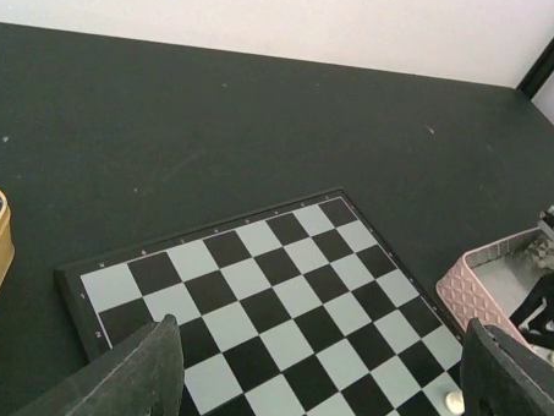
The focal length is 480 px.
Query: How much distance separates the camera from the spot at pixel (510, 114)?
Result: about 79.0 cm
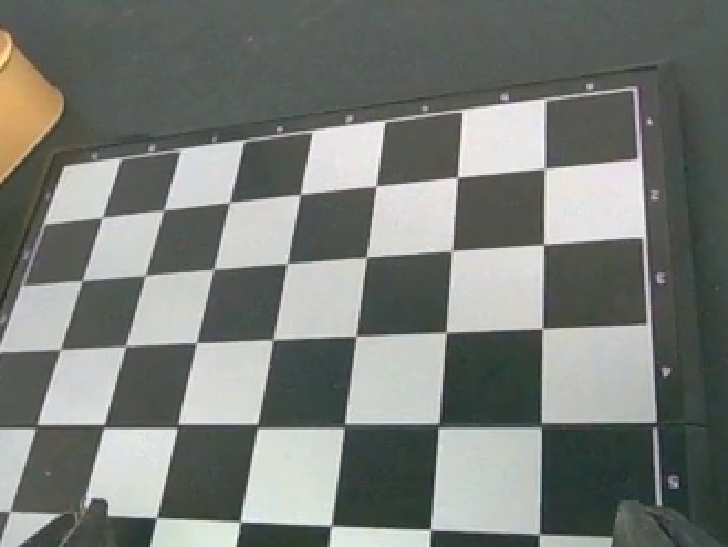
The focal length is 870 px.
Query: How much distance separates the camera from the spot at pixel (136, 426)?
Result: about 30.9 cm
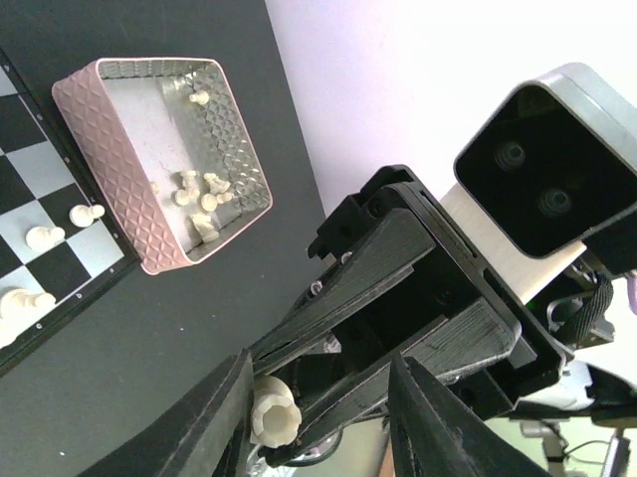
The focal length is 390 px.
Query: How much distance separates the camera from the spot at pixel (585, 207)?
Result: about 10.4 cm
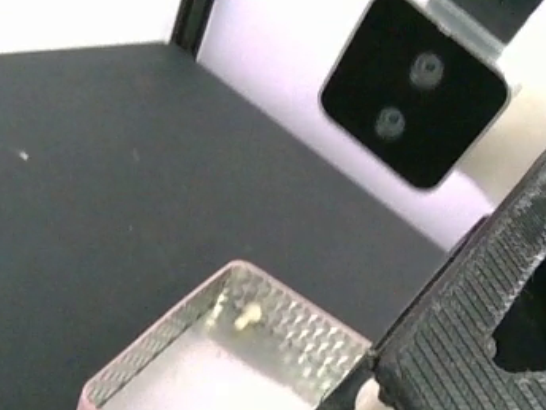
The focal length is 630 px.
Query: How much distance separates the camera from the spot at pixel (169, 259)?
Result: about 50.6 cm
